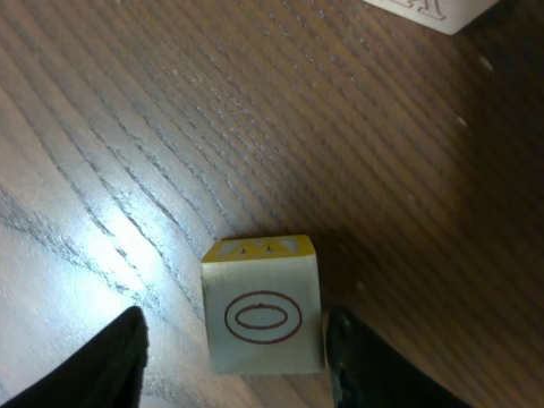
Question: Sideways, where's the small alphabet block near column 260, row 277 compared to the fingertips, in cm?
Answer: right 0.8cm

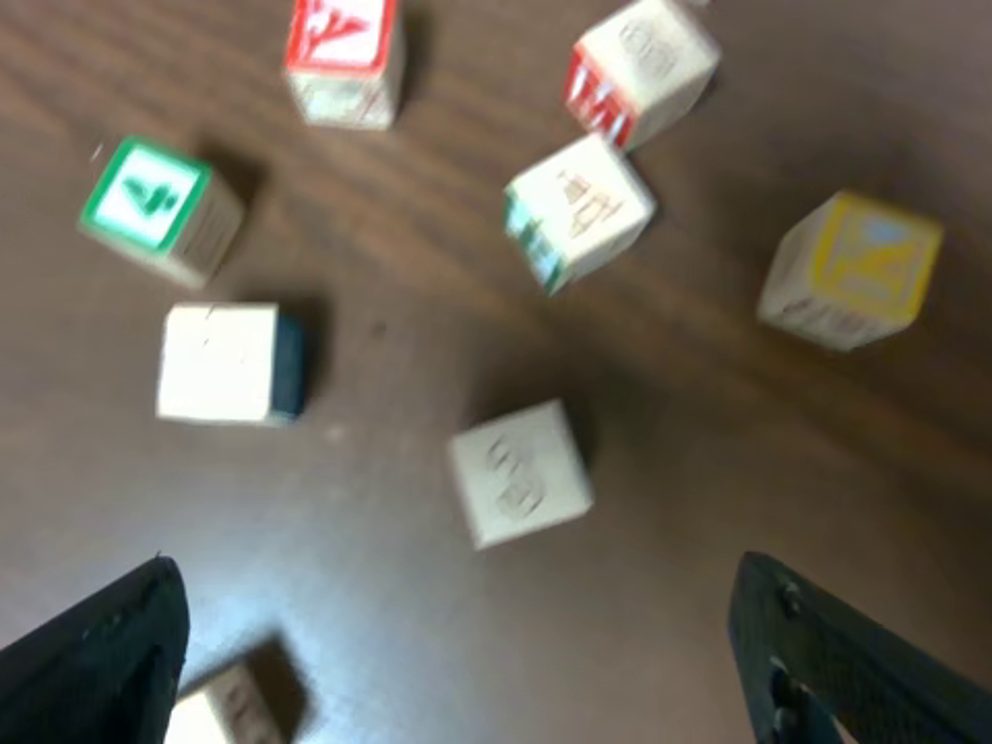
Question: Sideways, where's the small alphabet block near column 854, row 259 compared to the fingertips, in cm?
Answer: right 11.0cm

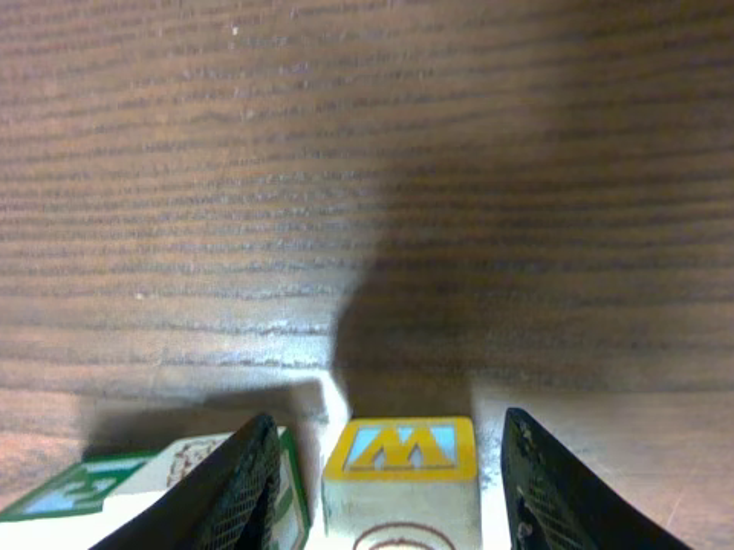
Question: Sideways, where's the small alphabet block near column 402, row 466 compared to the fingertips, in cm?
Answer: right 0.4cm

